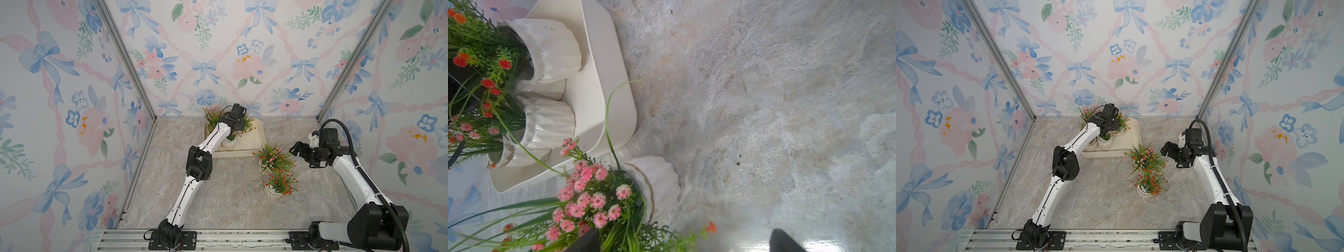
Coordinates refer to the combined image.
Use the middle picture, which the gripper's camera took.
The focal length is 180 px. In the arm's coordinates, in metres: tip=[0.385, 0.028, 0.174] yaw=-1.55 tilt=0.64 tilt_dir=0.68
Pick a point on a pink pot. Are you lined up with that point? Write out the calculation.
Pink pot: pixel (661, 181)
Where the gripper would land if lowered straight down: (739, 179)
Offset right in the image ≈ -0.095 m
Offset up in the image ≈ -0.002 m
Image right, in the arm's axes = (cos(yaw), sin(yaw)) = (cos(-1.55), sin(-1.55)) = (0.021, -1.000)
Image up, in the arm's axes = (-sin(yaw), cos(yaw)) = (1.000, 0.021)
Move = offset right · image right + offset up · image up = -0.095 · (0.021, -1.000) + (-0.002) · (1.000, 0.021) = (-0.004, 0.095) m
Target = tip + move = (0.385, 0.028) + (-0.004, 0.095) = (0.381, 0.123) m
Distance to move = √((-0.004)² + 0.095²) = 0.095 m
Lined up (within 0.02 m)? 0.095 ≥ 0.02, so no
